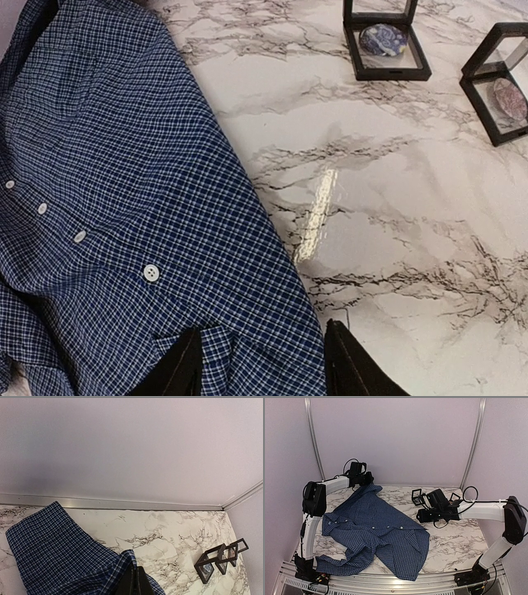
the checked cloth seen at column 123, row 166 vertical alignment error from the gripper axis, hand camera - 0.5 inches up.
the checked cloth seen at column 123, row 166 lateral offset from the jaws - 4.5 inches to the left.
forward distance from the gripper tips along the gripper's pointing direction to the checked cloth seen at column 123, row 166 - 5.9 inches.
